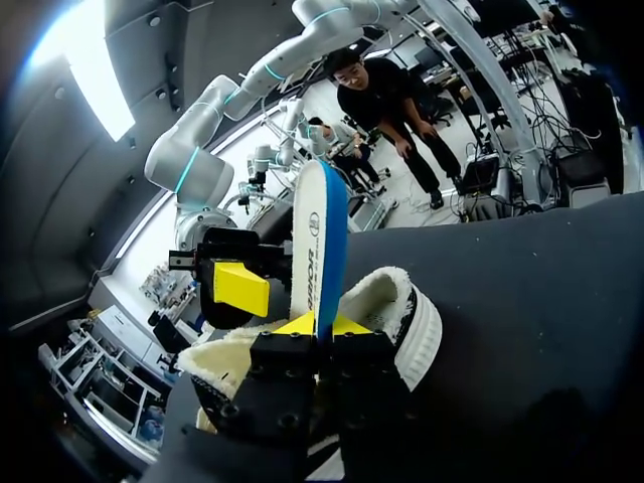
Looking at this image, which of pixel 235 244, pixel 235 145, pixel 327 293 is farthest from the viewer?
pixel 235 145

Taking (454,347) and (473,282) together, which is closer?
(454,347)

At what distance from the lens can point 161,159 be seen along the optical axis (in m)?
0.256

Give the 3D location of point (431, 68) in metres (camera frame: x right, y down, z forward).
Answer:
(1.867, -2.925, 2.477)

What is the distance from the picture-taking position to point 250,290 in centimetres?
11.5

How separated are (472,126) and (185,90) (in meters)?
3.422

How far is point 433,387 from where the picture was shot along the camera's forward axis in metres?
0.097

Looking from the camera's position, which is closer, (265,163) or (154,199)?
(265,163)

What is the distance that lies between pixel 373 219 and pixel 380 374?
5.880 ft

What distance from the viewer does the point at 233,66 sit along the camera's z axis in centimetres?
281.4

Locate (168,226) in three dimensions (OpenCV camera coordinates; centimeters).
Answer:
(-335.3, -20.8, 369.6)

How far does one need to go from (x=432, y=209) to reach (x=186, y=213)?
163.0 centimetres

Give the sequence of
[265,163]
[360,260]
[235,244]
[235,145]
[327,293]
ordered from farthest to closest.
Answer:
[235,145], [265,163], [360,260], [235,244], [327,293]

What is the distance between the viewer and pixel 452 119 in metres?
2.499

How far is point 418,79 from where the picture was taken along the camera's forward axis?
236.1 cm

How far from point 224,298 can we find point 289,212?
1138 mm

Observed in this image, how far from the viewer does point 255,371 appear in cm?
6.5

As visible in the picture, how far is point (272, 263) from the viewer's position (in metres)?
0.208

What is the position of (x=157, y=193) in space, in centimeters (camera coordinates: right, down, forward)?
(-338.3, -87.2, 328.3)

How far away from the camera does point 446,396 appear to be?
8.5cm

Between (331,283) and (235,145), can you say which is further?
(235,145)

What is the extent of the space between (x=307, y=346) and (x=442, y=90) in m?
4.183

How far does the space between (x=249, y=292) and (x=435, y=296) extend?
141mm
